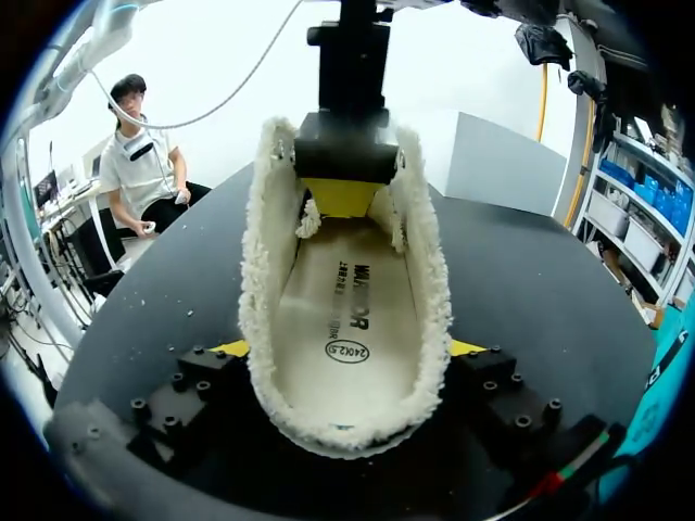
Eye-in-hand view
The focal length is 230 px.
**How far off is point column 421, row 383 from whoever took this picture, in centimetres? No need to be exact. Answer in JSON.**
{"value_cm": 7}

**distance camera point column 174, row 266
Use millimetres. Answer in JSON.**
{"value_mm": 158}

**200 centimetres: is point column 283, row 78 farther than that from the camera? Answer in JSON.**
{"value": false}

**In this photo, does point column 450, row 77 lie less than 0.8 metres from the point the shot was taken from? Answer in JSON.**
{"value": false}

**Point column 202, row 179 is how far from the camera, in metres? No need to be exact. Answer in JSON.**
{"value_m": 1.26}

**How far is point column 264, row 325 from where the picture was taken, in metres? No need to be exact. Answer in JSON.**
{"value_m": 0.07}

